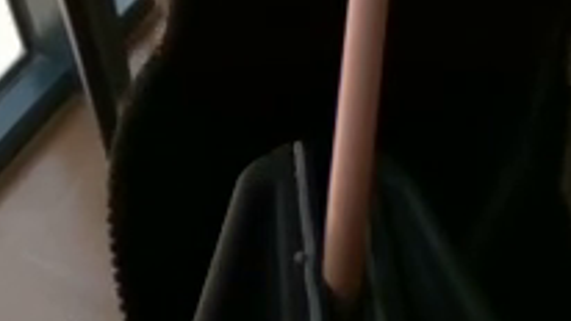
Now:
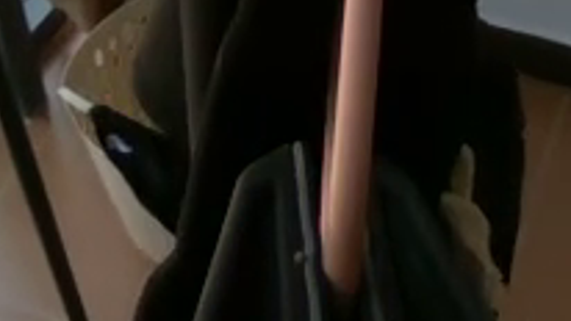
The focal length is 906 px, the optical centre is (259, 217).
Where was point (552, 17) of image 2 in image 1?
out of view
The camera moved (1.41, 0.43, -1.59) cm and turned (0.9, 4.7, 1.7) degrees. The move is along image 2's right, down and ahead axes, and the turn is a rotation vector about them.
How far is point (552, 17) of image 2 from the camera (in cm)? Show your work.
Match in image 1: out of view, so can't triangulate
Depth: about 149.0 cm
